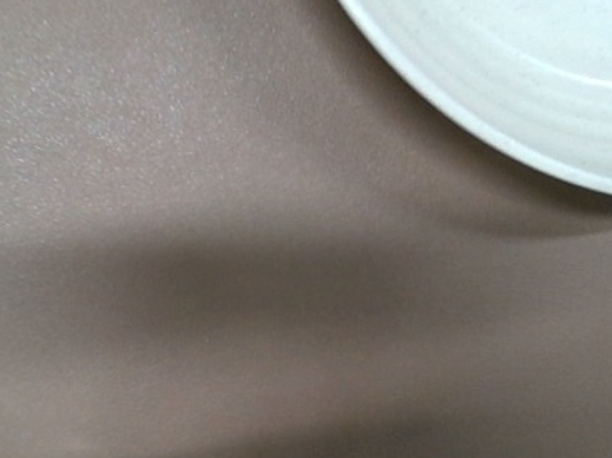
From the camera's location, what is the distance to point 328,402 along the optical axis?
16.4 centimetres

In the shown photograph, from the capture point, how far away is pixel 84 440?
0.506 feet

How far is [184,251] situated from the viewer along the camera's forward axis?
157mm

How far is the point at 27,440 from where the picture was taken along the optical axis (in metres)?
0.152

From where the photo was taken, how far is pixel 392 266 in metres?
0.166

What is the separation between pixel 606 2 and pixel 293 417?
0.421ft

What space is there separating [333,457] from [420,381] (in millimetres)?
30

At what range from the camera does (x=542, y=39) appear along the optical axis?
0.165 metres

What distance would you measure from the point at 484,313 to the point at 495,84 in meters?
0.057

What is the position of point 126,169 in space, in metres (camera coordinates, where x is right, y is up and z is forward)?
(-0.044, 0.014, 0.154)

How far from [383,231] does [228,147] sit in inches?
1.73

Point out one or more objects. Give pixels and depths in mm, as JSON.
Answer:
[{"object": "cream-white plate", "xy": [577, 10], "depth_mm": 167}]

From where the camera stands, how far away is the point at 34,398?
0.152 metres

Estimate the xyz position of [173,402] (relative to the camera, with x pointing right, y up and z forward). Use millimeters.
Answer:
(-33, -43, 158)

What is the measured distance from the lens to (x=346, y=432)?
0.543ft
